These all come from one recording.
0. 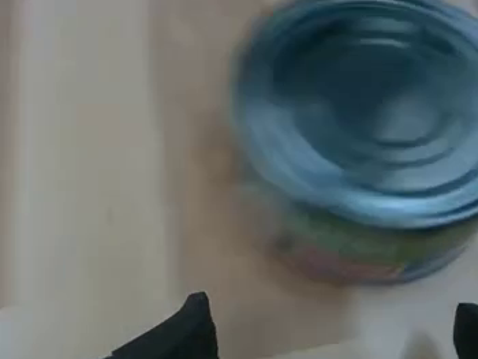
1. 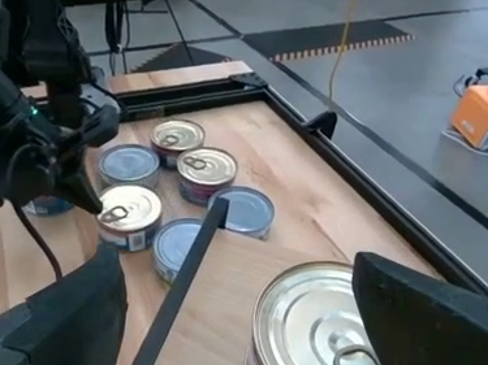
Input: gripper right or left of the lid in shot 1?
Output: right
